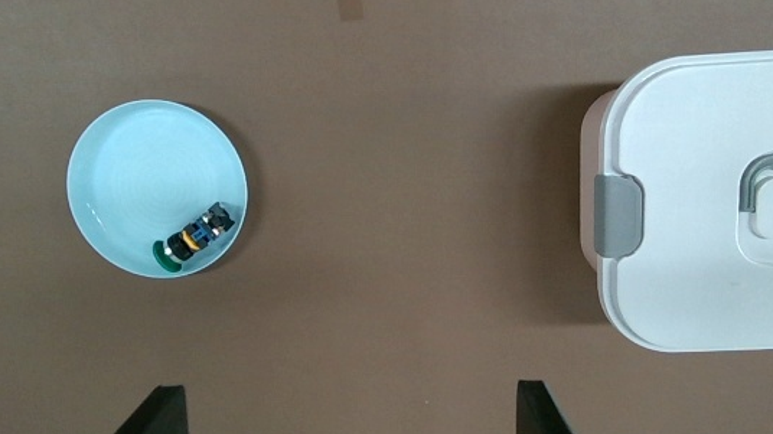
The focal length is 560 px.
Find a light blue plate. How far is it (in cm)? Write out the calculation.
Pixel: (153, 162)
Edge pixels: (91, 124), (222, 254)
Size in the image = √((222 - 91)² + (254 - 124)²) = 185 px
True size ≈ 18.6 cm
Distance from the camera = focal length × true size / size in the image = 560 × 18.6 / 185 = 56.3 cm
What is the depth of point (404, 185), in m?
0.583
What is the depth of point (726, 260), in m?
0.433
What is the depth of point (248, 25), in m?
0.560
